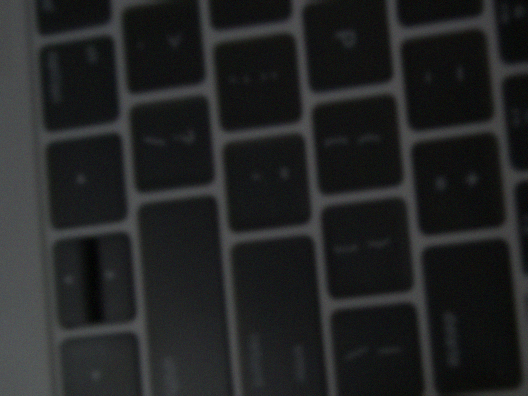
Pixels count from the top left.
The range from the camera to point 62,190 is 109 mm.
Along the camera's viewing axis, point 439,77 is 89 mm out.
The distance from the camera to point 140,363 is 100 mm.
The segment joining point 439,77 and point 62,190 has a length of 78 mm.
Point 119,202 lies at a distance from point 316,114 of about 43 mm.
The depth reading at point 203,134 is 102 mm.
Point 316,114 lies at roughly 95 mm from the camera.
